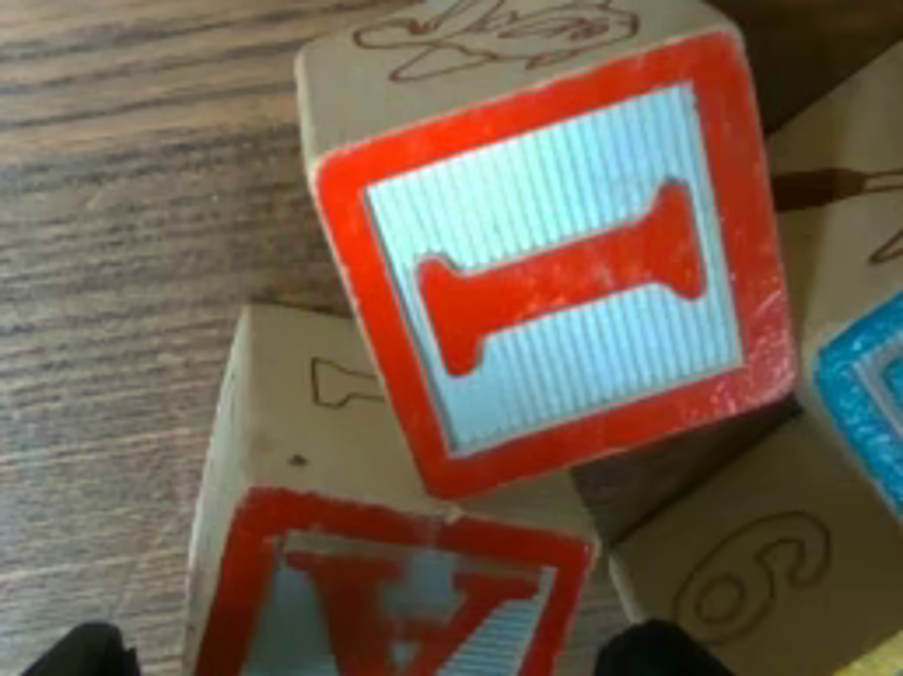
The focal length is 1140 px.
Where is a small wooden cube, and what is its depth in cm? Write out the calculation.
Location: (530, 117)
Edges: (348, 280), (762, 151)
Apparent size = sqrt((762 - 348)^2 + (280 - 151)^2) = 434 px
Physical size ≈ 2.9 cm
Depth = focal length * physical size / apparent size = 1140 * 2.9 / 434 = 7.6 cm
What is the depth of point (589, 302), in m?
0.080
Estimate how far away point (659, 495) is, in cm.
12.6
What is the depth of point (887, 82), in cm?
10.2
